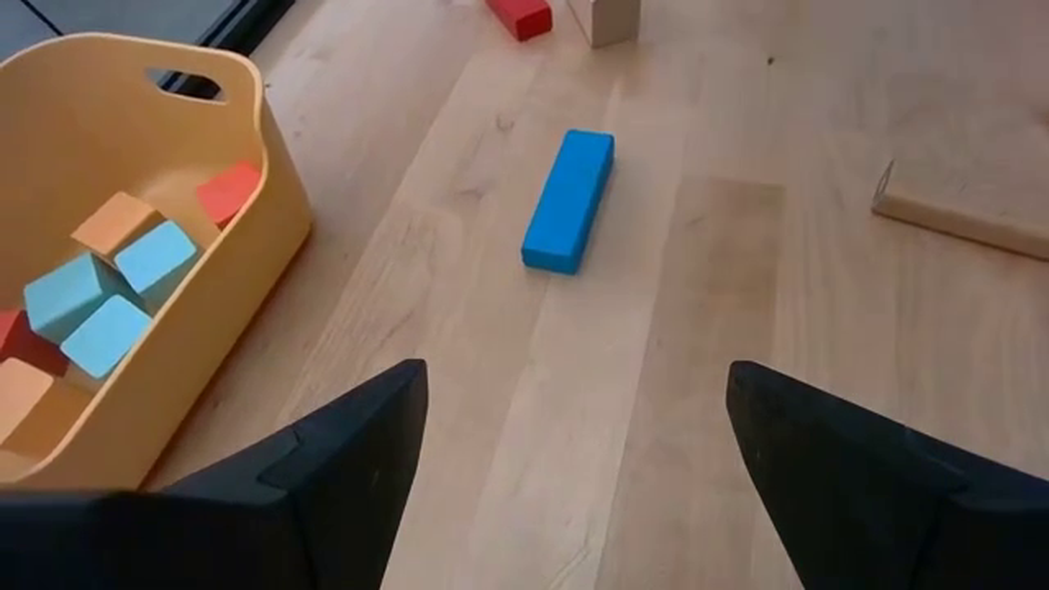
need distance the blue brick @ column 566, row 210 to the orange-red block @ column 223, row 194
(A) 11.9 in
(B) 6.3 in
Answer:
B
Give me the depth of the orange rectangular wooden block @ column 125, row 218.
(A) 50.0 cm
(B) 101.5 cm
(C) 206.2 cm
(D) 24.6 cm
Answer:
D
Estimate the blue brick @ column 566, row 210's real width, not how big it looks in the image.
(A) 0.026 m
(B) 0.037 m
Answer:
A
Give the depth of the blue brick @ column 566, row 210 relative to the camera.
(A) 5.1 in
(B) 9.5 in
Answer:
B
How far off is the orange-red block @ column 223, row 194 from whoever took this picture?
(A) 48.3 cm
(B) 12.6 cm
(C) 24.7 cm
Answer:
C
